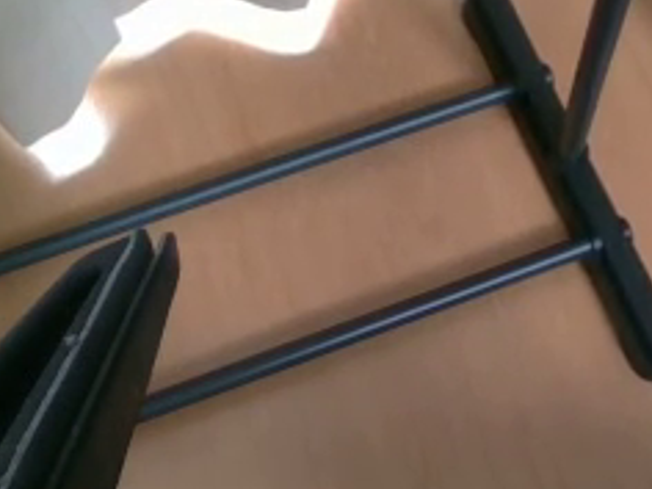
Give me the range from the camera to the point at (56, 120). I need it in mm. -> 816
If I'm looking through this camera, how far away is the point at (429, 100), in mm? -> 849
Give me the depth of the point at (194, 142). I need it in mm. -> 857
How far away from the viewer does the point at (432, 269) sit, in mm? -> 774
Depth reading at the point at (53, 64), in mm? -> 776
Compute the norm of the vector from the point at (194, 142) to the point at (53, 64). I need it in mm. -> 139
